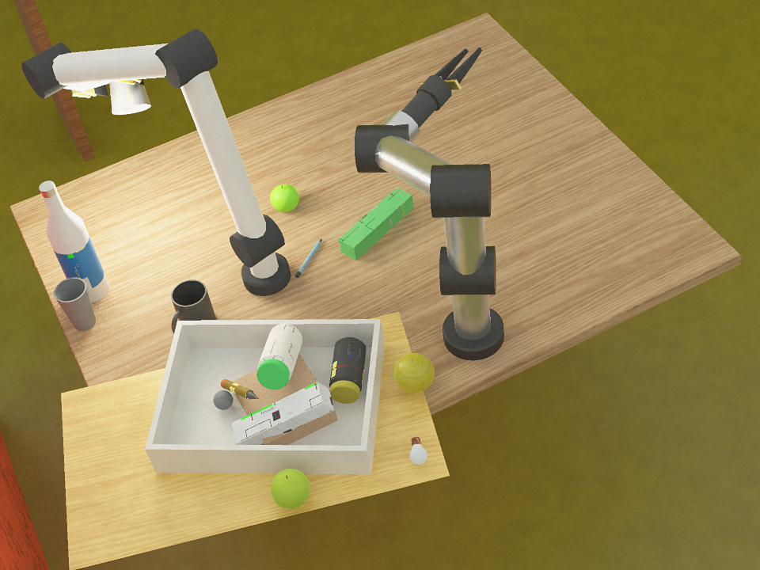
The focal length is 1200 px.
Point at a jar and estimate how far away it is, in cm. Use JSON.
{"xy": [279, 356], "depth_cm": 218.3}
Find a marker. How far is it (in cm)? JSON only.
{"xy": [238, 389], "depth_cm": 221.3}
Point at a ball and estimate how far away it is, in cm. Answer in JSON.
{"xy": [222, 400], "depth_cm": 224.9}
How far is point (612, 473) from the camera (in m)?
2.799
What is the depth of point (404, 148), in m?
2.156
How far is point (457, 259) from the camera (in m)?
2.118
